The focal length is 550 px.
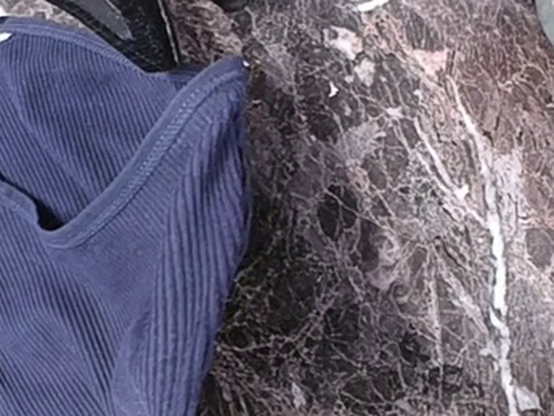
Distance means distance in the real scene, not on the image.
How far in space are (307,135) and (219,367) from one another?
0.090 metres

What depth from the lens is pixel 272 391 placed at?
0.186 metres

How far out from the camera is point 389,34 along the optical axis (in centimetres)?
21.6

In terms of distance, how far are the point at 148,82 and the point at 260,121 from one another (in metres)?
0.045

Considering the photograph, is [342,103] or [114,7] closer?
[114,7]

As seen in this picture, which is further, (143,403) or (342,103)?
(342,103)

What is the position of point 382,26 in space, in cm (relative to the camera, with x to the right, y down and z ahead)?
(4.5, -7.4, 21.7)

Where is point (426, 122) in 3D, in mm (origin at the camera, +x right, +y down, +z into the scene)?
(59, -33, 209)

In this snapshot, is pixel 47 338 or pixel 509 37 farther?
pixel 509 37

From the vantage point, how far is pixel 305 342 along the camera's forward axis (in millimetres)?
190

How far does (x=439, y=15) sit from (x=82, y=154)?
15.7 cm

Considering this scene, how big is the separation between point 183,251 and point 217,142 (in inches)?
1.15

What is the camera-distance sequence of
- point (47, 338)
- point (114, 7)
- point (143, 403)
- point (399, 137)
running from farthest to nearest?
point (399, 137)
point (47, 338)
point (114, 7)
point (143, 403)

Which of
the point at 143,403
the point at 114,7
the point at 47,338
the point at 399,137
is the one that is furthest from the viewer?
the point at 399,137

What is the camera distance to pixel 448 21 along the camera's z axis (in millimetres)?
219

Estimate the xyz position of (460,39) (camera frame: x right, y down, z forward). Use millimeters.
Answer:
(78, -71, 218)

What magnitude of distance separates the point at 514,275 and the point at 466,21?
106 mm

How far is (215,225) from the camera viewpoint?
120mm

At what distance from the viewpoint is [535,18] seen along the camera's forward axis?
0.730ft

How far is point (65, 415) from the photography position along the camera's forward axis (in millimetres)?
174

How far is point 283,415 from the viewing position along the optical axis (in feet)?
0.606

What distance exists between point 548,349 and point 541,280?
0.027 meters

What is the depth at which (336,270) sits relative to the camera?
0.196m
